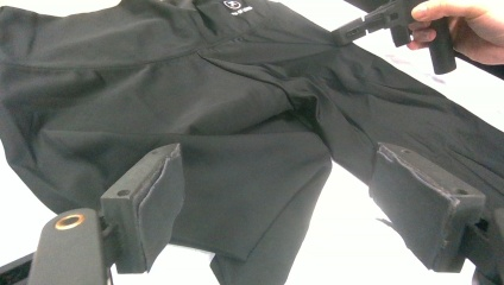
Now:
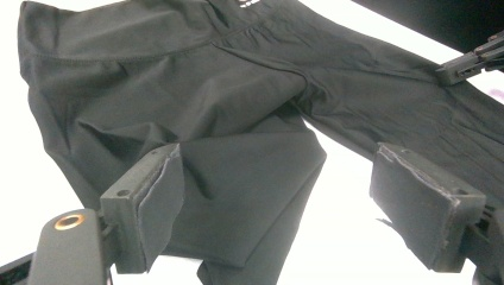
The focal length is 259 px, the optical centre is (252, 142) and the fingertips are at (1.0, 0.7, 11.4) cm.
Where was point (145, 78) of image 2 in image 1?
[122, 88]
